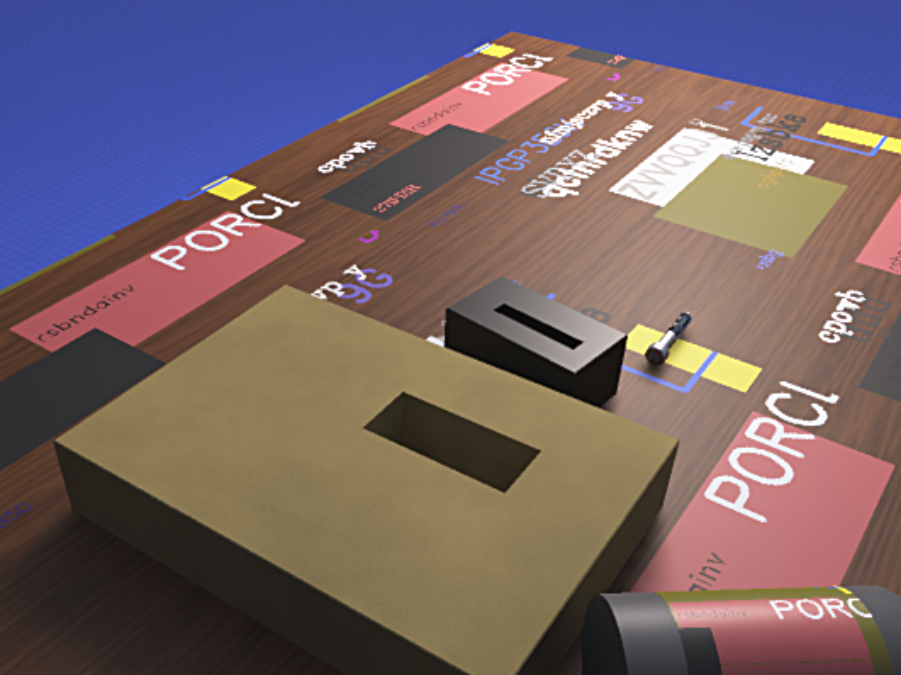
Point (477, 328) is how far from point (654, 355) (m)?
0.085 m

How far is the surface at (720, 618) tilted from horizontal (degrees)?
7 deg

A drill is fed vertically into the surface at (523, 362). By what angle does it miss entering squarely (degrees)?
90 deg

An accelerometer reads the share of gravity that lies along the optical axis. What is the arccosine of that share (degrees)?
55 deg

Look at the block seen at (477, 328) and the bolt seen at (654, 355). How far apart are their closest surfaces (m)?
0.028 m

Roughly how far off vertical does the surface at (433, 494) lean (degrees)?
90 deg

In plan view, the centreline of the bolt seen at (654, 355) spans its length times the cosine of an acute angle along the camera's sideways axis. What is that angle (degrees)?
59 deg

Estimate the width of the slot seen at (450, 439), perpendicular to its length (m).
0.025 m

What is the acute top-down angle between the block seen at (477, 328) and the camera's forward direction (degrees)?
51 deg

